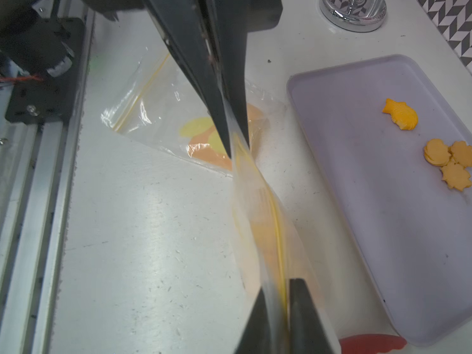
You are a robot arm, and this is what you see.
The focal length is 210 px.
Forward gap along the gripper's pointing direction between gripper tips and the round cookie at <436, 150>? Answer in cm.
25.6 cm ahead.
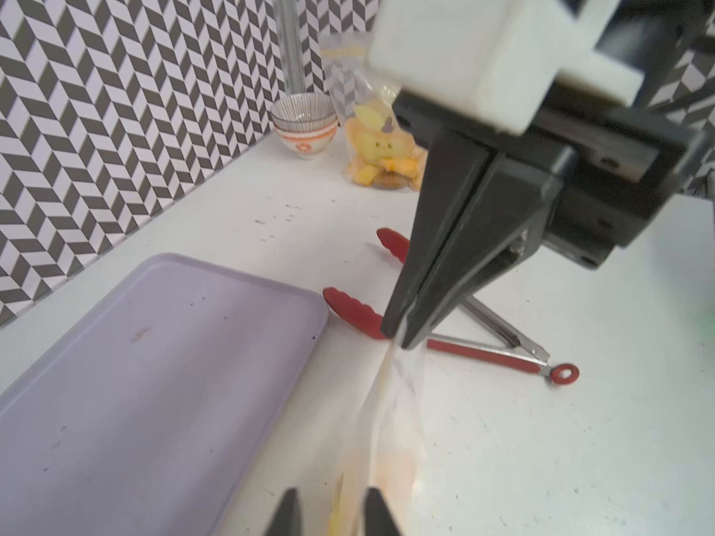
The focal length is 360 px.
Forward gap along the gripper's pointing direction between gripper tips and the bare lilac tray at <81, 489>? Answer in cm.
13.2 cm ahead.
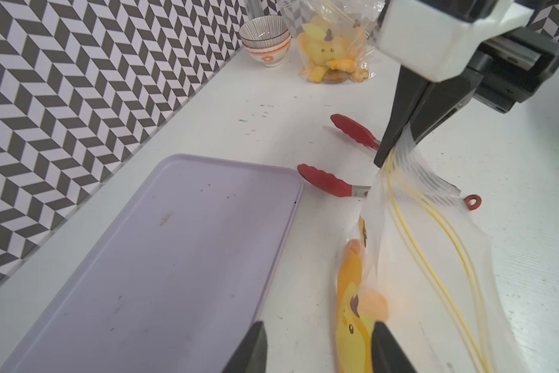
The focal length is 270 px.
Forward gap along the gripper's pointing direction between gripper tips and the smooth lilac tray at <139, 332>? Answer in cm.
13.9 cm ahead.
